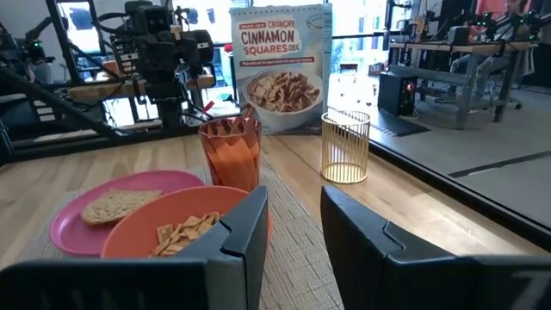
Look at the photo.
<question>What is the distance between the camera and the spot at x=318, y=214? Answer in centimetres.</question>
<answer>35.7 cm.</answer>
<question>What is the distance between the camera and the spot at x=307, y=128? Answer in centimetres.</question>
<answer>71.7 cm.</answer>
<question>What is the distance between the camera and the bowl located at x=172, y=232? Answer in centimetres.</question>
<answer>30.0 cm.</answer>
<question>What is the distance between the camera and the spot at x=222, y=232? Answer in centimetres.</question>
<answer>7.0 cm.</answer>
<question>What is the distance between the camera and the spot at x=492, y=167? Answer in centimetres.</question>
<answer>208.3 cm.</answer>
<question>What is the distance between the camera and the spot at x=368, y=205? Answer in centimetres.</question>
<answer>37.2 cm.</answer>
